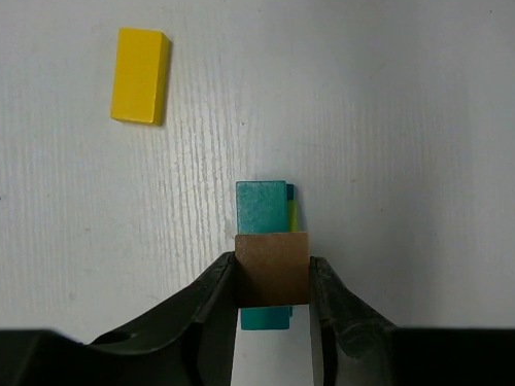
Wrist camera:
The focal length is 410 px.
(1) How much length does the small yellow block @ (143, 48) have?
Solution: around 0.050 metres
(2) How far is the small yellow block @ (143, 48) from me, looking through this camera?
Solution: around 0.219 metres
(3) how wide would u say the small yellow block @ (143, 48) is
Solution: around 0.027 metres
